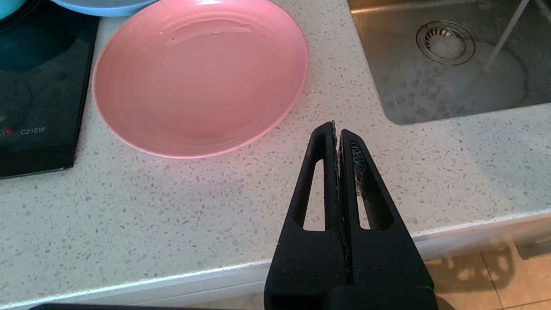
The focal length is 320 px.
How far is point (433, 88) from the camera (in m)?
0.602
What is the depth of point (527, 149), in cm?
28.2
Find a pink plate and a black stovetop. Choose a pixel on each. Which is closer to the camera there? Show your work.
Pink plate: pixel (200, 72), depth ≈ 33.9 cm
Black stovetop: pixel (30, 114), depth ≈ 30.6 cm
Comparison: 30.6 < 33.9
Answer: black stovetop
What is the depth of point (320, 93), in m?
0.311
